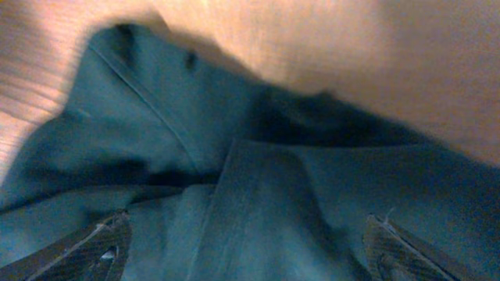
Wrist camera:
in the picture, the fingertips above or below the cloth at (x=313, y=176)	Below
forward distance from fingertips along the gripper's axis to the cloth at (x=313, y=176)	61 millimetres
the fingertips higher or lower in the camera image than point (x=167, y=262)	Higher
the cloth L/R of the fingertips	Right
